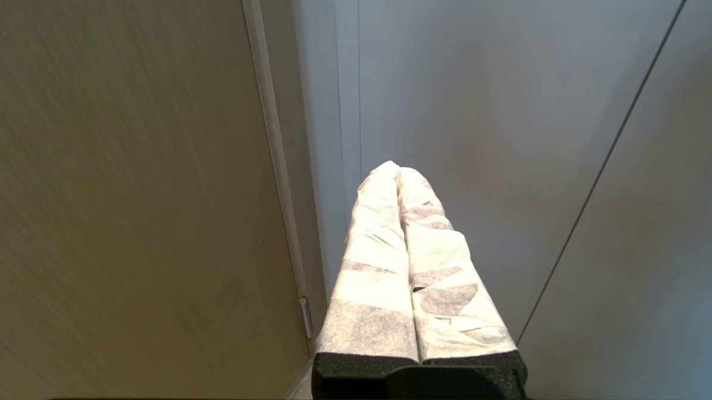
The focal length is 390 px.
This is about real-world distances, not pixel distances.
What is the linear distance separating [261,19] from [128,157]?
10.24 inches

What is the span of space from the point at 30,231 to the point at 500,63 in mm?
638

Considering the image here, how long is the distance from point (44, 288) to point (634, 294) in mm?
935

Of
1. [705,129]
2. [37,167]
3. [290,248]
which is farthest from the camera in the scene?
[290,248]

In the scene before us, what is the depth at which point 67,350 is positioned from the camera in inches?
18.40

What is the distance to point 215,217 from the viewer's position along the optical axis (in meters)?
0.62

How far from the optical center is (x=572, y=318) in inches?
34.10

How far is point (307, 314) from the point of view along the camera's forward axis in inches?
41.44

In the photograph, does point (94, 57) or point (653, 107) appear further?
point (653, 107)

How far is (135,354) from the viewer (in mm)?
563

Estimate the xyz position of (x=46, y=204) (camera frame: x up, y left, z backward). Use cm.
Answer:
(-0.4, 30.9, -39.1)

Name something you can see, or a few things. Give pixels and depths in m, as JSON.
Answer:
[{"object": "cabinet doors", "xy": [515, 131], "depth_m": 0.663}]

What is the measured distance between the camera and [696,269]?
0.66 metres

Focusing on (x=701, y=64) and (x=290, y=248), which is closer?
(x=701, y=64)

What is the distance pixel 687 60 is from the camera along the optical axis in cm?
49.7

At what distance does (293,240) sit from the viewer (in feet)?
2.85

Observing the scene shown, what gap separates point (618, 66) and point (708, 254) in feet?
1.21

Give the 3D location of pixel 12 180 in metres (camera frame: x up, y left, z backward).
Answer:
(0.017, 0.314, -0.359)
